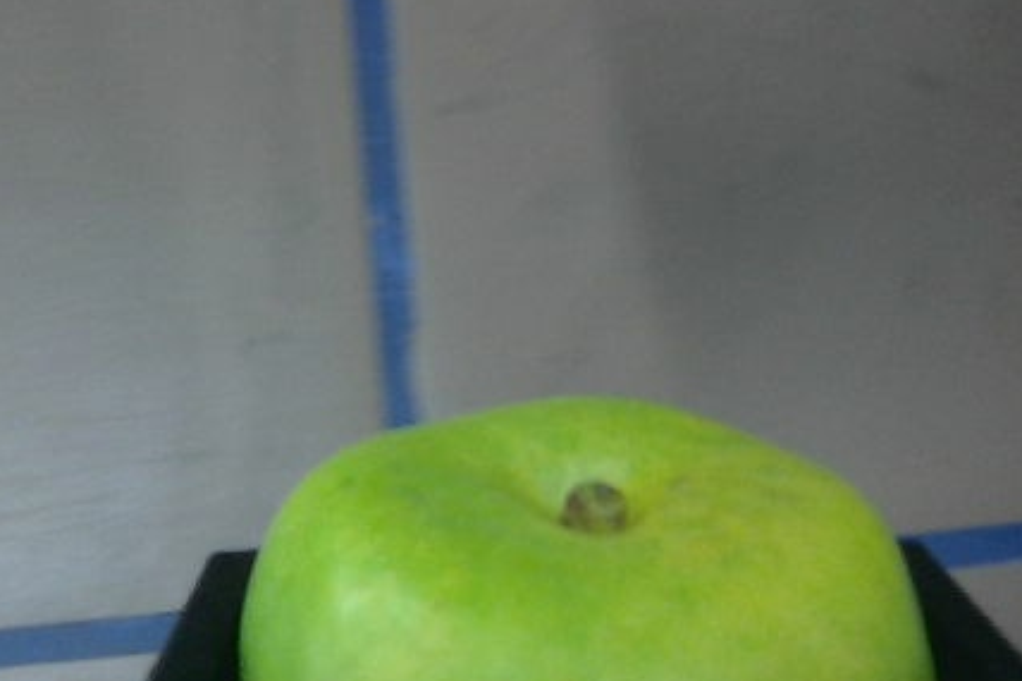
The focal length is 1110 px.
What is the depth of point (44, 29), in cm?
26.5
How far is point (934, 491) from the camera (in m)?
0.27
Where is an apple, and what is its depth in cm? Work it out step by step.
Location: (564, 574)
Edges: (254, 575), (906, 575)
Size in pixels = 906 - 254 = 652 px
Physical size ≈ 8.1 cm
Depth = focal length * physical size / size in pixels = 1110 * 8.1 / 652 = 13.8 cm
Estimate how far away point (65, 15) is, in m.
0.27
